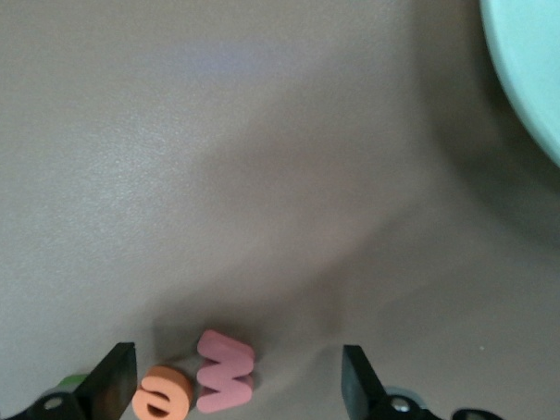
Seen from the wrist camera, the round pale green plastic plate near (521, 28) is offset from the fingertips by 0.097 m to the right.
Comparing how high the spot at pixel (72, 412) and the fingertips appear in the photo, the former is lower.
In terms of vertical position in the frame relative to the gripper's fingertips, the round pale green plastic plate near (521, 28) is further up.
